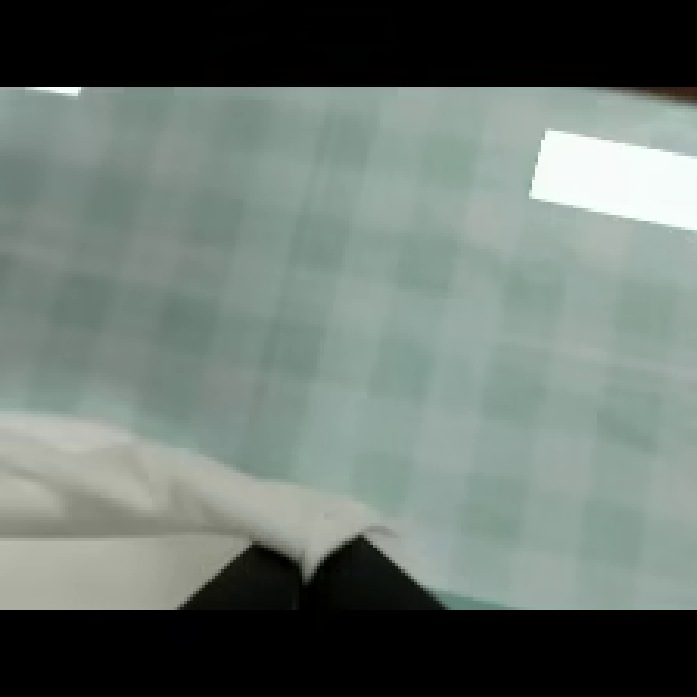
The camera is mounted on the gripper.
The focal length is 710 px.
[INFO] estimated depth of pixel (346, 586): 14.3 cm.
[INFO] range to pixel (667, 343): 48.0 cm.
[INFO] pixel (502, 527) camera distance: 46.1 cm.
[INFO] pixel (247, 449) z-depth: 47.9 cm.
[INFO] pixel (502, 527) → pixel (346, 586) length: 34.4 cm.
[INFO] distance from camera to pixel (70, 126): 52.8 cm.
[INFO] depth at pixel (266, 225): 50.9 cm.
